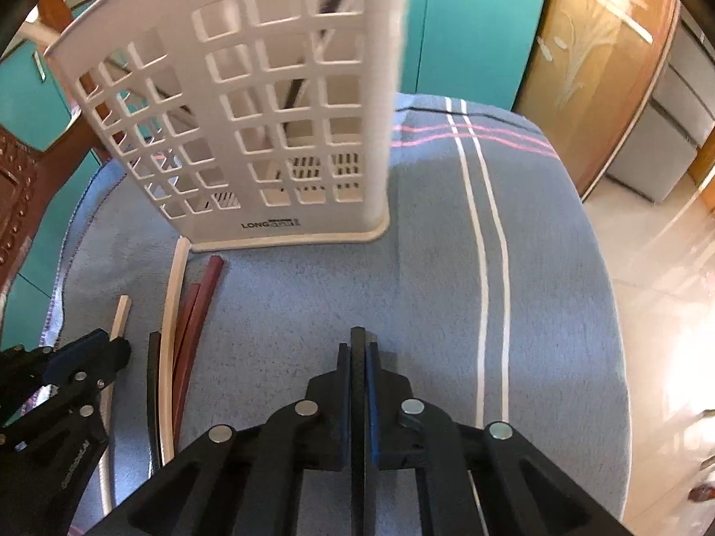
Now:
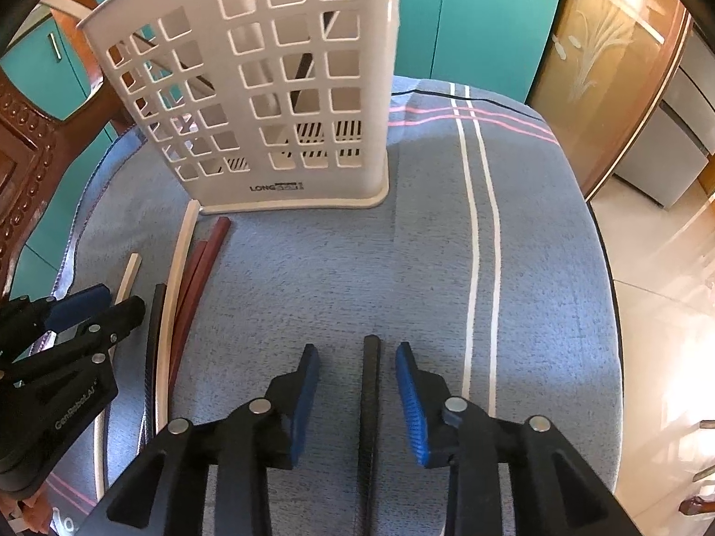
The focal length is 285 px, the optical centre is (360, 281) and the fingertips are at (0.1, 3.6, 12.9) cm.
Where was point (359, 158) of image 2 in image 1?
[359, 192]
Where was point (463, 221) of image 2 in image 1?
[470, 251]
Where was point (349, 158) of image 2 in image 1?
[348, 192]
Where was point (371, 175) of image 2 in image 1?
[372, 208]
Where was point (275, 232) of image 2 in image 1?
[272, 273]
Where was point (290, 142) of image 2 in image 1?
[282, 177]
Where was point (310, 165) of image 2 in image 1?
[306, 200]
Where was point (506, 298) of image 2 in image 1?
[517, 330]
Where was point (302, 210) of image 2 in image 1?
[300, 246]
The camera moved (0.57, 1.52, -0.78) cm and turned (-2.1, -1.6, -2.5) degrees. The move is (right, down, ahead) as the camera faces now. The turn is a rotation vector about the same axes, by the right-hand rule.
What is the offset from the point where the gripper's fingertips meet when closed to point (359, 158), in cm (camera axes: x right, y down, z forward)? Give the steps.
In image 1: (359, 192)
Lens distortion: too large to triangulate
Depth by eye ≈ 12.8 cm
Right of the camera ≈ -0.1 cm
Down from the camera ≈ -5.9 cm
From the fingertips = (right, down, depth) - fingertips = (-0.1, -5.9, 12.8) - (0.1, 3.6, 12.9) = (-0.2, -9.5, -0.1) cm
Would closing now pinch that exact spot? no
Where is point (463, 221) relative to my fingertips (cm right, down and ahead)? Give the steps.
In image 1: (470, 251)
Lens distortion: too large to triangulate
Depth by eye ≈ 14.8 cm
Right of the camera ≈ 5.7 cm
Down from the camera ≈ -3.3 cm
From the fingertips = (right, down, depth) - fingertips = (5.7, -3.3, 14.8) - (0.1, 3.6, 12.9) = (5.6, -6.9, 1.9) cm
Would closing now pinch that exact spot? no
